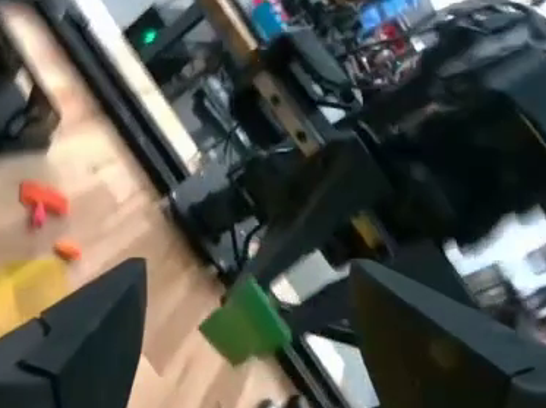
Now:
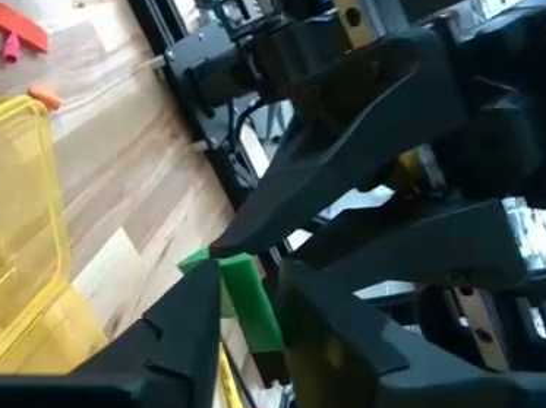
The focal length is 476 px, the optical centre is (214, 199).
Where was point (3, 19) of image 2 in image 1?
[32, 193]
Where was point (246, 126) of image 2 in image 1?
[252, 245]
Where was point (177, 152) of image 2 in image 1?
[191, 278]
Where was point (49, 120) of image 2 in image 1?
[71, 268]
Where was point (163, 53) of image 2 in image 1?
[168, 195]
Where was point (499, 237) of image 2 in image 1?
moved
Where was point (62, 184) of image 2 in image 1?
hidden
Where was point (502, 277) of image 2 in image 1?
moved
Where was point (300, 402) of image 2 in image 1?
on the gripper
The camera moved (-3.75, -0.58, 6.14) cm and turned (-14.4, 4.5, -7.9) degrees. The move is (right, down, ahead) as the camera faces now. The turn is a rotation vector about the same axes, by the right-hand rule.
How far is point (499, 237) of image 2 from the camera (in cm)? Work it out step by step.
In image 1: it moved, so can't triangulate
Estimated depth ~ 14.3 cm
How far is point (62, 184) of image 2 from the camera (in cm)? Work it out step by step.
In image 1: hidden, so can't triangulate
Estimated depth ~ 35.8 cm
